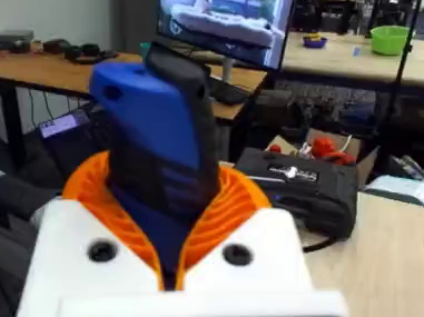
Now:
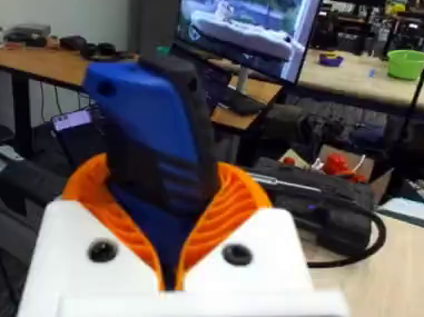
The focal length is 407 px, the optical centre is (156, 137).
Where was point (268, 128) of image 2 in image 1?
[258, 115]
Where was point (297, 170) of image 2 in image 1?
[283, 158]
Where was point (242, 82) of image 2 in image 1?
[227, 73]
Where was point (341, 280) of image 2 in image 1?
[330, 262]
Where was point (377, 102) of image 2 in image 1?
[362, 81]
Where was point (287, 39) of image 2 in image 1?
[267, 26]
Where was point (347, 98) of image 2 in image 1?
[332, 78]
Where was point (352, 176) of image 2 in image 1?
[339, 157]
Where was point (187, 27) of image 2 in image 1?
[168, 21]
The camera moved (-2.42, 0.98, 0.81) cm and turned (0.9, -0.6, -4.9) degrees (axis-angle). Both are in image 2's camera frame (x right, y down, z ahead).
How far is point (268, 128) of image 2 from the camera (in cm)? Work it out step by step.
In image 1: (258, 115)
Lens distortion: small
Without the rotation = (258, 115) rotated by (-0.9, 0.6, 4.9) degrees = (264, 130)
Parallax in x = 264 - 268 = -4 px, too small to triangulate
Depth by eye ≈ 281.3 cm
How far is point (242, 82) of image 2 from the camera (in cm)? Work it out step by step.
In image 1: (227, 73)
Lens distortion: small
Without the rotation = (227, 73) rotated by (-0.9, 0.6, 4.9) degrees = (236, 86)
Parallax in x = 236 - 242 = -6 px, too small to triangulate
Depth by eye ≈ 173.7 cm
